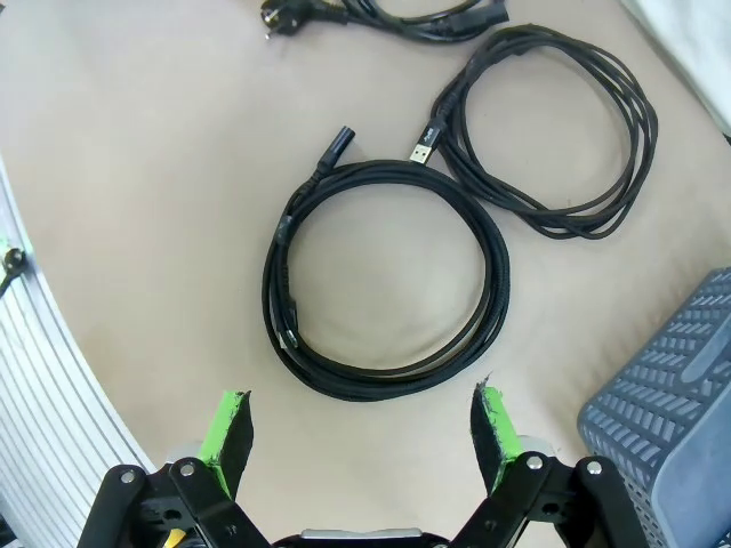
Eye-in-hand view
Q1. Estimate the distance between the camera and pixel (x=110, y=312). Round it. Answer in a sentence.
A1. It's roughly 12 inches from the lens.

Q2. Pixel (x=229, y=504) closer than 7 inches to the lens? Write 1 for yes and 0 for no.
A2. 1

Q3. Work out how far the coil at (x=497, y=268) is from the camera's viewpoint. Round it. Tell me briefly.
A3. About 11 inches from the camera.

